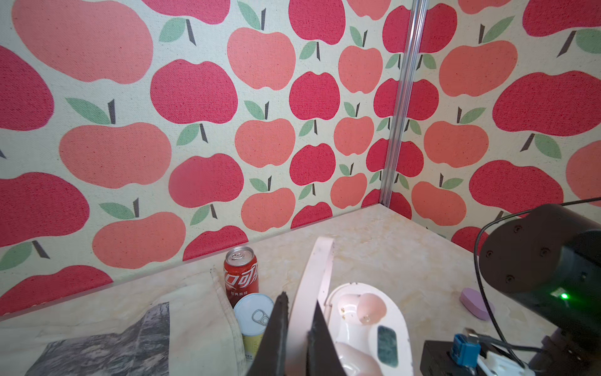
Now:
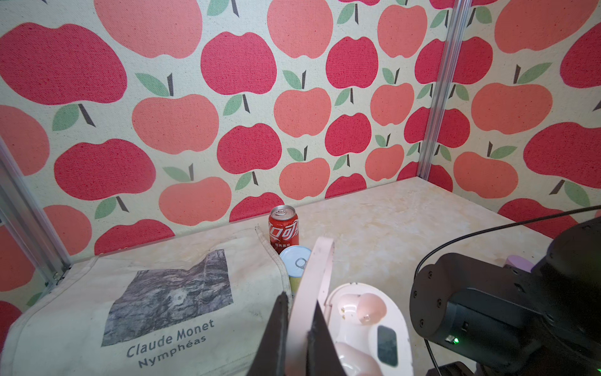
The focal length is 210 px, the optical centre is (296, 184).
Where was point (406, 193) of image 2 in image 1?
[370, 222]
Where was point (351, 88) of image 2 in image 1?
[315, 120]
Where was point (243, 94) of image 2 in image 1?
[200, 123]
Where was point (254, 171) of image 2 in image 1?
[212, 204]
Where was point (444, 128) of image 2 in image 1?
[401, 158]
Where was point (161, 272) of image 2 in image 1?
[81, 343]
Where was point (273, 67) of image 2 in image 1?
[233, 97]
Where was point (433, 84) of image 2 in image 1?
[390, 118]
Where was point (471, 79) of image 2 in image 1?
[422, 116]
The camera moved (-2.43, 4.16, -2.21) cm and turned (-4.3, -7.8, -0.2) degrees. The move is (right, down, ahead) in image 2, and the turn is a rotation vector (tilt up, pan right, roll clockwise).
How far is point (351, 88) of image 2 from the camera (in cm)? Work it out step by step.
Match in image 1: (315, 120)
Lens distortion: small, but non-square pixels can throw off triangulation
Estimated depth ≈ 67.0 cm
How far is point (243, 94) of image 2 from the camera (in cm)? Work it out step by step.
Match in image 1: (200, 123)
Lens distortion: small, but non-square pixels can throw off triangulation
Estimated depth ≈ 55.6 cm
